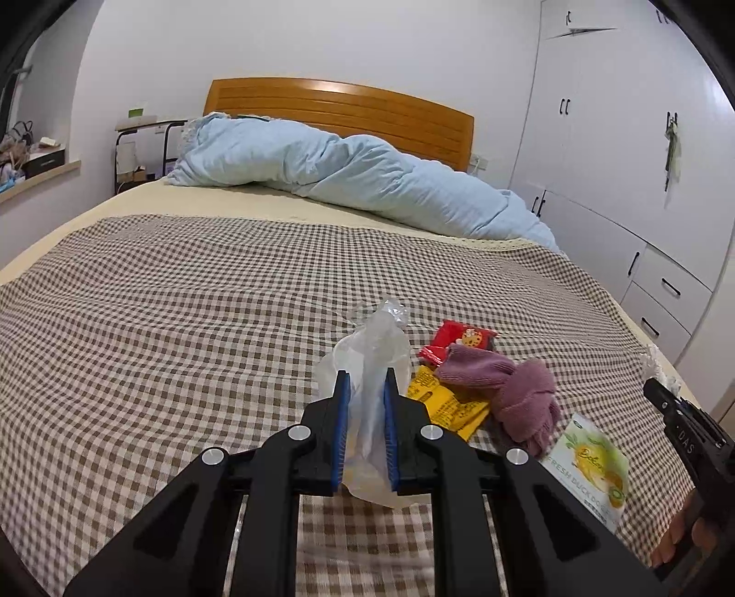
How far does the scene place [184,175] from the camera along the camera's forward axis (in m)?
0.859

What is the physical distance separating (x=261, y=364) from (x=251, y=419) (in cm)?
6.5

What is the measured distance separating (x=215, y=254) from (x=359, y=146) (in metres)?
0.521

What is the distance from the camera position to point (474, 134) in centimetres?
161.3

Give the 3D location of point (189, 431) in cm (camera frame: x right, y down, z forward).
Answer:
(-13.0, 9.2, 16.8)

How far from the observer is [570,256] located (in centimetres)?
127.4

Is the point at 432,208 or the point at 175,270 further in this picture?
the point at 432,208

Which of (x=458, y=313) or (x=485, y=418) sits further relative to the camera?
(x=458, y=313)

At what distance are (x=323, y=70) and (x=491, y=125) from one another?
1.227 m

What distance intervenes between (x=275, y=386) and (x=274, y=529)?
19.9 centimetres

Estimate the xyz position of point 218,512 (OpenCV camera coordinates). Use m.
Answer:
(-0.034, 0.048, 0.047)

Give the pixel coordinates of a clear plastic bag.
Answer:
[368, 354]

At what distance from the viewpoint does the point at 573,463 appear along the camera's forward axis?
187mm

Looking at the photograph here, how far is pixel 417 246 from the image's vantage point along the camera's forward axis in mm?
602

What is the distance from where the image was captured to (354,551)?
0.402 ft

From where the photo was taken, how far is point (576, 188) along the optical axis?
3.871 feet

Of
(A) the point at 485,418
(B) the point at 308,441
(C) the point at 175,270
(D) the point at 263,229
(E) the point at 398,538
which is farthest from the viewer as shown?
(D) the point at 263,229

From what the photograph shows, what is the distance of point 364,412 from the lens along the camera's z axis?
10.9 cm
